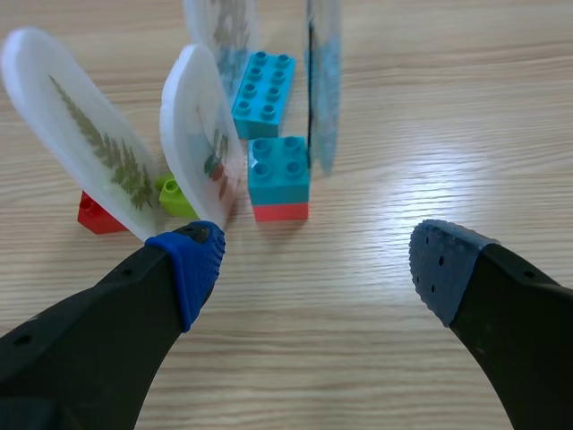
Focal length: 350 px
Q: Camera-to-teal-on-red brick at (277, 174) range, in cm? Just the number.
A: 17.3
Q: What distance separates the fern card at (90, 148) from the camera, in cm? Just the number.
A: 15.3
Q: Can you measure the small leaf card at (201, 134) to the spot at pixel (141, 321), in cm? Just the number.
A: 9.5
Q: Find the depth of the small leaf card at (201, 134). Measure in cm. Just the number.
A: 15.8
